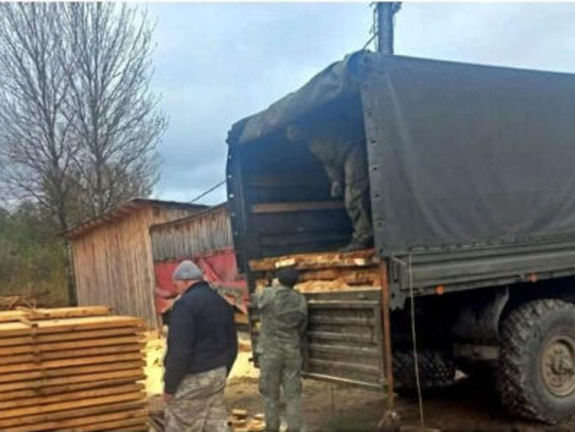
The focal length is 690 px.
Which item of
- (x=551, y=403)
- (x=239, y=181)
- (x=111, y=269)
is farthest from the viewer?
(x=111, y=269)

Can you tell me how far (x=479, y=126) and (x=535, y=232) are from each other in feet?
3.58

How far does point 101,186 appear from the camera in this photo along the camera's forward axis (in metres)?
24.4

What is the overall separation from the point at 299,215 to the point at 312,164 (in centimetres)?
59

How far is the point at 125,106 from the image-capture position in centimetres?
2510

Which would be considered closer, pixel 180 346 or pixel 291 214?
pixel 180 346

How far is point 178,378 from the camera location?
17.2 ft

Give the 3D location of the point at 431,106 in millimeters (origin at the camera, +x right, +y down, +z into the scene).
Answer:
(1206, -918, 5813)

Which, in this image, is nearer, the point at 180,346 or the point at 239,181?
the point at 180,346

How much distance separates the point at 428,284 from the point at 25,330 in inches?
129

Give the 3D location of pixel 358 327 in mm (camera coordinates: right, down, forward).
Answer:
(583, 914, 5718)

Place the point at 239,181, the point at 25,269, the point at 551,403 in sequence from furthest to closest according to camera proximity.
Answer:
the point at 25,269 → the point at 239,181 → the point at 551,403

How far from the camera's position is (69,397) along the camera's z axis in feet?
19.0

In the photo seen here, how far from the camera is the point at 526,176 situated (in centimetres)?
625

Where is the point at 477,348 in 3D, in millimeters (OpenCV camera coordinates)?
(1757, 1226, 6385)

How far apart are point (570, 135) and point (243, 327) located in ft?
26.1

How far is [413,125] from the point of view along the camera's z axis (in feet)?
18.7

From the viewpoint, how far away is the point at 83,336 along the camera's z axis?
5885 millimetres

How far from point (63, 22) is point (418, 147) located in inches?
885

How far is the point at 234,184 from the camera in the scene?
7.35 metres

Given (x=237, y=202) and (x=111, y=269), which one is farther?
(x=111, y=269)

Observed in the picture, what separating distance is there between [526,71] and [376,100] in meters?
1.81

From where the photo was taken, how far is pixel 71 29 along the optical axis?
25.2 metres
